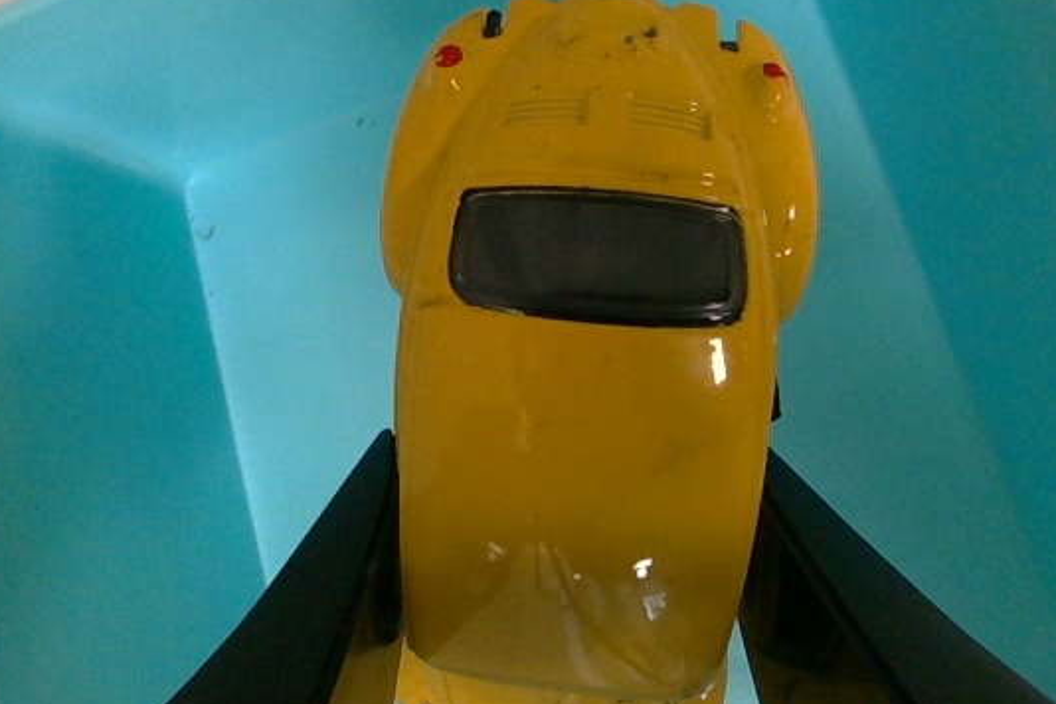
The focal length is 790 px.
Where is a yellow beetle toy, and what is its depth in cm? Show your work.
Location: (588, 378)
Opposite edges: (396, 360), (776, 360)
Size in pixels = 776 − 396 = 380 px
Actual size ≈ 3.6 cm
Distance from the camera = focal length × actual size ÷ size in pixels = 790 × 3.6 ÷ 380 = 7.5 cm
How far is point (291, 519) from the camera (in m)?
0.253
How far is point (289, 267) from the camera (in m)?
0.262
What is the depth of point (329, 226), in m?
0.260
